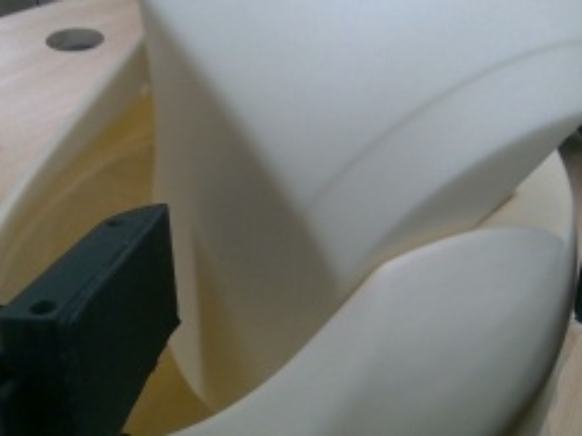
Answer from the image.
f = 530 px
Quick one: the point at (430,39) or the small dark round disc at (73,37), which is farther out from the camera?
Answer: the small dark round disc at (73,37)
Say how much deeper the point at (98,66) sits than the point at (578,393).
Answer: 0.199 m
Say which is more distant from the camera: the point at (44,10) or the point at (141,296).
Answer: the point at (44,10)
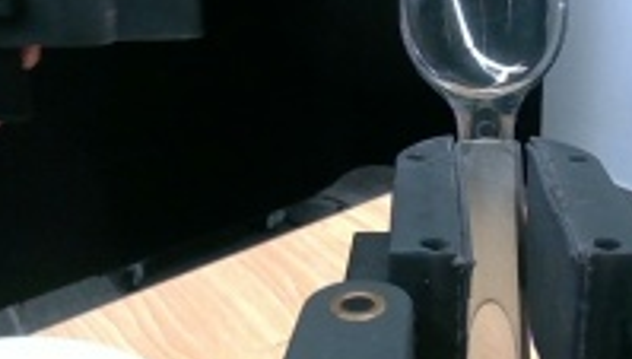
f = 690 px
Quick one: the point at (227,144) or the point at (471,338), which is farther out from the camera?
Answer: the point at (227,144)
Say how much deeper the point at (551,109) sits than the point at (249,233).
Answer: 0.494 m
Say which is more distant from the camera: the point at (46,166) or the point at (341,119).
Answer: the point at (341,119)
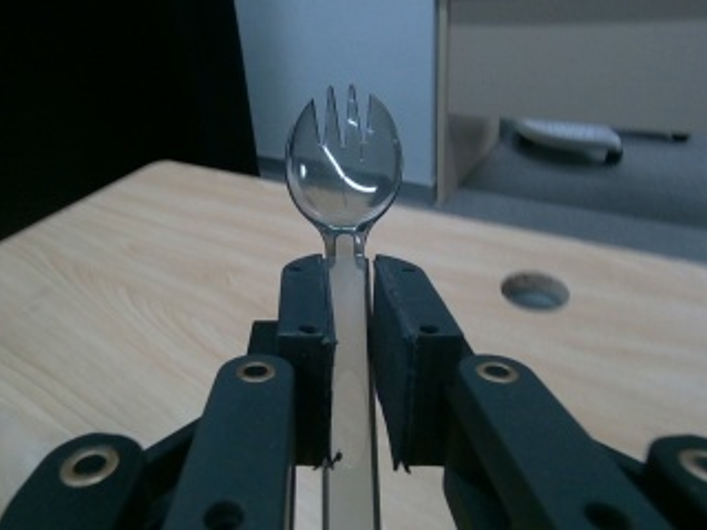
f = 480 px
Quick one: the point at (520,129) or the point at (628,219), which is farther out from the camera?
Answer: the point at (520,129)
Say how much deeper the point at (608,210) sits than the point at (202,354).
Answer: 1.203 m
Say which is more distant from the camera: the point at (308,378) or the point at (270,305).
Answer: the point at (270,305)
